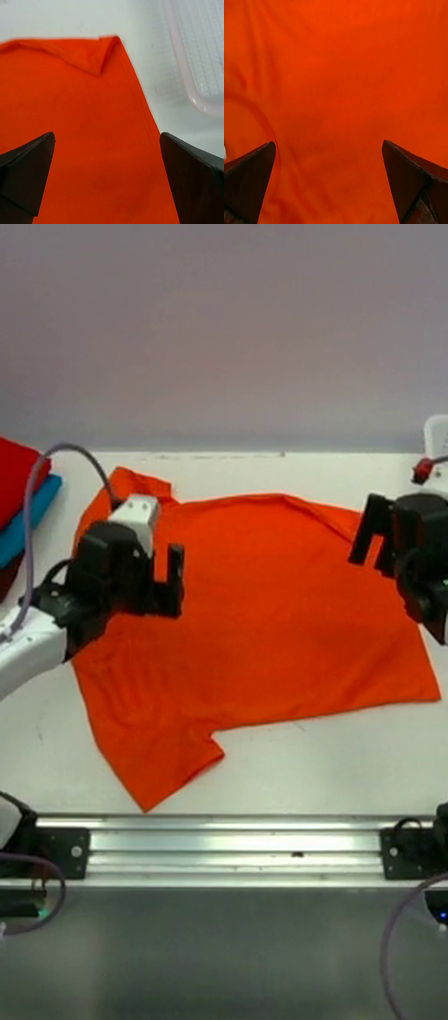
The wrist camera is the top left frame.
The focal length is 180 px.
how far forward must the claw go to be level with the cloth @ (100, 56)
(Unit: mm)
The cloth @ (100, 56): 214 mm.
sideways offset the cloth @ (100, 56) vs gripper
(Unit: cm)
Roughly 1.4 cm to the left for the cloth @ (100, 56).
